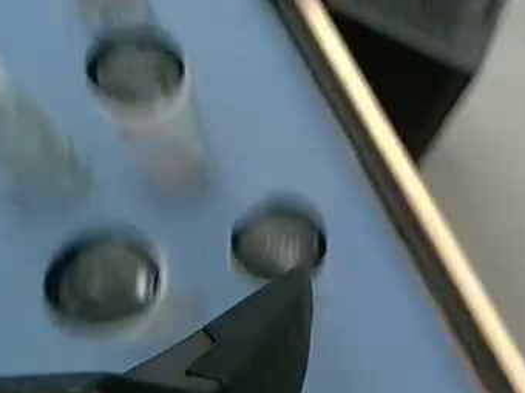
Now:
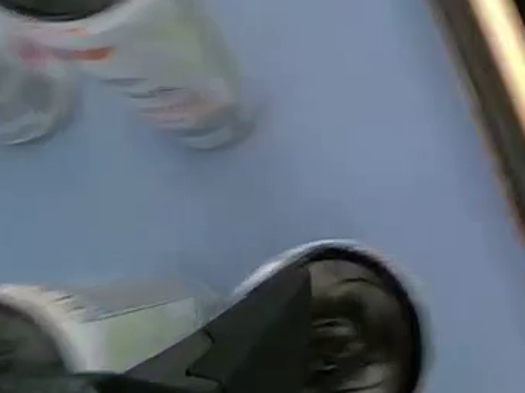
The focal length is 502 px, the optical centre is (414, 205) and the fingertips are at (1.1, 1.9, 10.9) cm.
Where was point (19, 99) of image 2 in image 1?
[67, 167]
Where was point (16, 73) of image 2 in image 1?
[67, 152]
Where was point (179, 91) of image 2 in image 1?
[176, 149]
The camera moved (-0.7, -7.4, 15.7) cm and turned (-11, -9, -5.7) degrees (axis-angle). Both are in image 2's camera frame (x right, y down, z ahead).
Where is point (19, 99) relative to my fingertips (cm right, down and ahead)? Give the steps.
In image 1: (67, 167)
Lens distortion: small
Without the rotation = (67, 167) rotated by (11, 9, 5.7) degrees = (172, 46)
Disparity in x = 172 - 19 = 153 px
Pixels from centre = 172 - 414 = -242 px
Depth = (focal length · move right - pixels from centre · move ahead) / disparity = (502 · (-0.7) - (-242) · 15.7) / 153 = (-351.4 - (-3799.4)) / 153 = 3448 / 153 = 22.5 cm
Right of the camera ≈ -18.0 cm
Down from the camera ≈ -4.8 cm
Offset = (right, down, depth) - fingertips = (-18.0, -4.8, 22.5) - (1.1, 1.9, 10.9) = (-19.1, -6.7, 11.6) cm
Between the fingers? no
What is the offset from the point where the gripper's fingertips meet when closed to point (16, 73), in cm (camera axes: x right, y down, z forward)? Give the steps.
In image 1: (67, 152)
Lens distortion: small
Without the rotation = (67, 152) rotated by (11, 9, 5.7) degrees = (172, 31)
Disparity in x = 172 - 16 = 156 px
Pixels from centre = 172 - 414 = -242 px
Depth = (focal length · move right - pixels from centre · move ahead) / disparity = (502 · (-0.7) - (-242) · 15.7) / 156 = (-351.4 - (-3799.4)) / 156 = 3448 / 156 = 22.1 cm
Right of the camera ≈ -17.8 cm
Down from the camera ≈ -5.9 cm
Offset = (right, down, depth) - fingertips = (-17.8, -5.9, 22.1) - (1.1, 1.9, 10.9) = (-18.9, -7.8, 11.2) cm
Between the fingers? no
